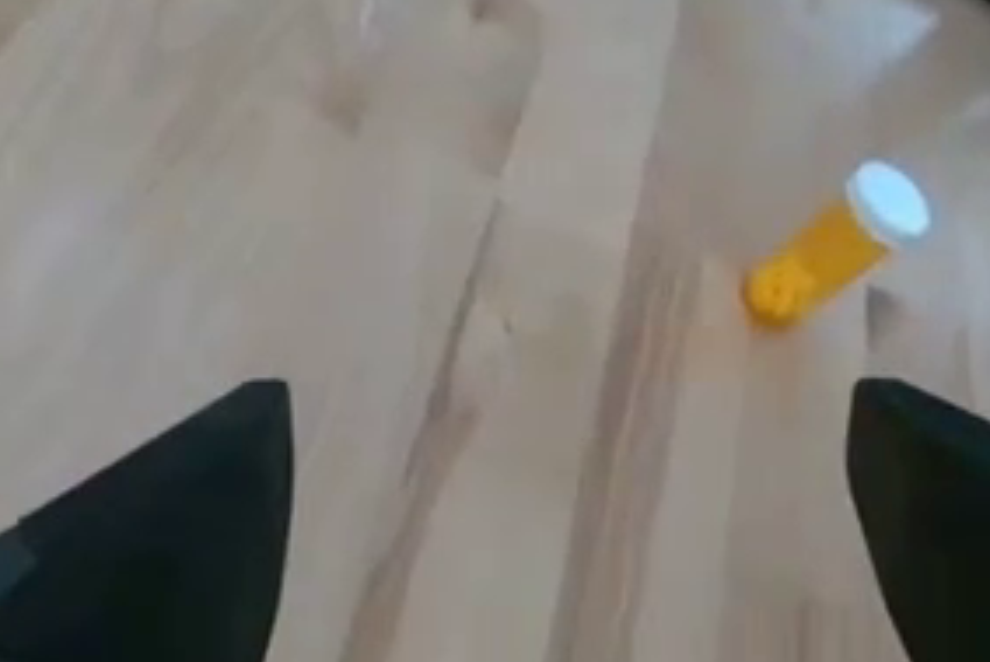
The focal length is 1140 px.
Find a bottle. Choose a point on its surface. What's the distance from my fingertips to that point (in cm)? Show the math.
Where the fingertips would meet: at (578, 436), depth ≈ 11.0 cm
Bottle: at (872, 225), depth ≈ 32.9 cm
Ahead = object depth − fingertip depth = 32.9 − 11.0 = 21.9 cm
Right of the fingertips ≈ 10.6 cm
Down from the fingertips ≈ -2.3 cm
Distance = √(ahead² + right² + down²) = √(21.9² + 10.6² + (-2.3)²) = 24.4 cm
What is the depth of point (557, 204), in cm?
35.9
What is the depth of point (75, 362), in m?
0.26
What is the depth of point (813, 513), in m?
0.33
